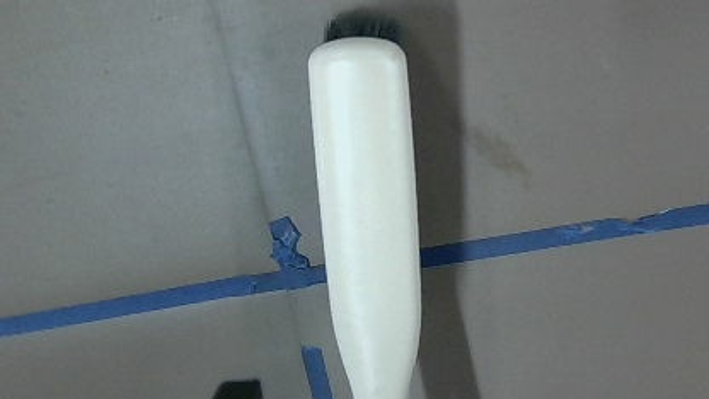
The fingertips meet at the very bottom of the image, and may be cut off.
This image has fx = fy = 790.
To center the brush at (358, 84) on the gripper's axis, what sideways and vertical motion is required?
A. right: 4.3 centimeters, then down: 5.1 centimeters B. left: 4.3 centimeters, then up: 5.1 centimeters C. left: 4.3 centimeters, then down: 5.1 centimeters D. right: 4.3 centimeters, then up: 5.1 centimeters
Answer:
B. left: 4.3 centimeters, then up: 5.1 centimeters
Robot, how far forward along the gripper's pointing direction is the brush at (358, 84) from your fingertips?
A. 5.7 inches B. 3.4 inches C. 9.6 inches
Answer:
A. 5.7 inches
